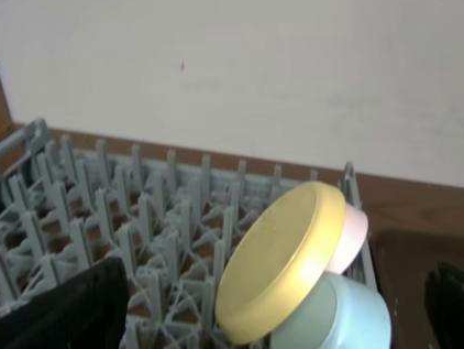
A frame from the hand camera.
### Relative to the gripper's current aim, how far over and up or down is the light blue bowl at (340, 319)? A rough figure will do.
5 cm to the right, 18 cm down

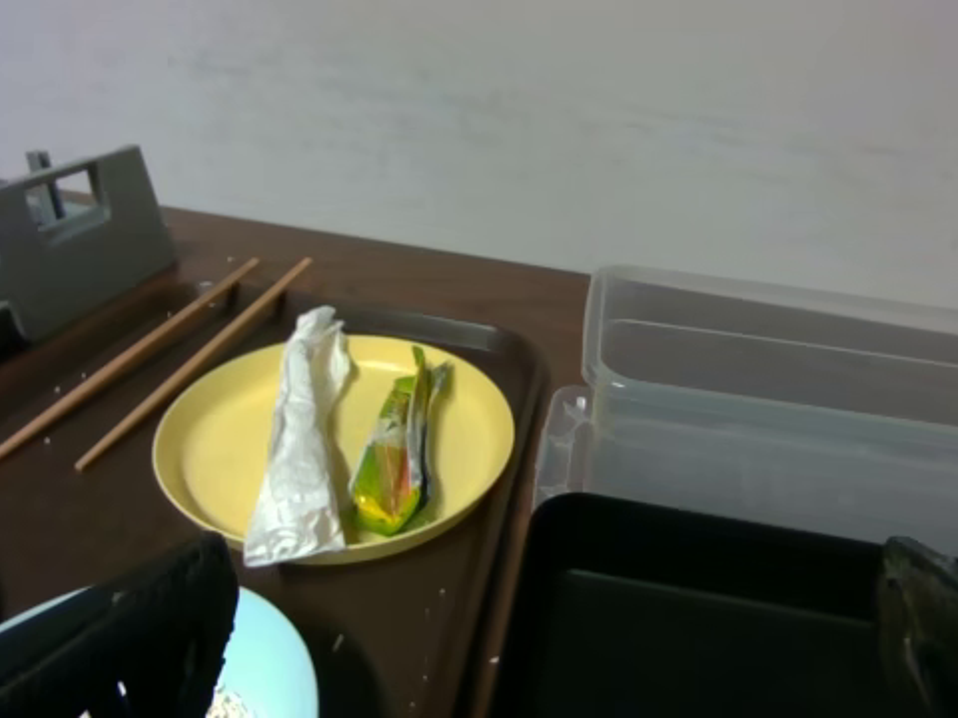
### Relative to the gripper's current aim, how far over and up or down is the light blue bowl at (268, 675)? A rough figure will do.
9 cm to the left, 11 cm down

